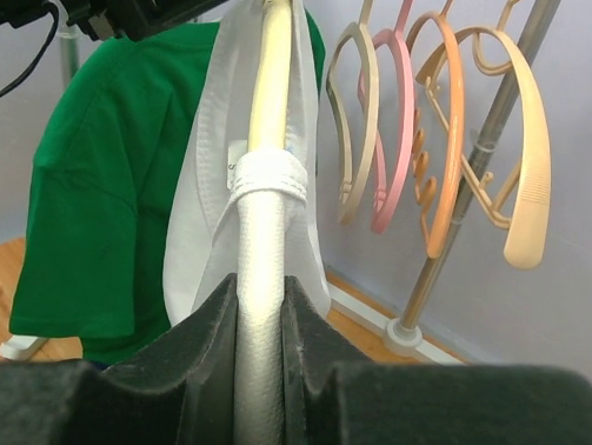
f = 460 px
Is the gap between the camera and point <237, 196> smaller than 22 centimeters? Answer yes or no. yes
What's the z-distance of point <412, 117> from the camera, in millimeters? about 326 millimeters
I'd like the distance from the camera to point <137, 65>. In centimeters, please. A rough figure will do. about 38 centimeters
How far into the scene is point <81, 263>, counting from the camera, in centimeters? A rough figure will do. about 40 centimeters
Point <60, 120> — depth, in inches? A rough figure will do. about 14 inches
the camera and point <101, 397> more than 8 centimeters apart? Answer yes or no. no
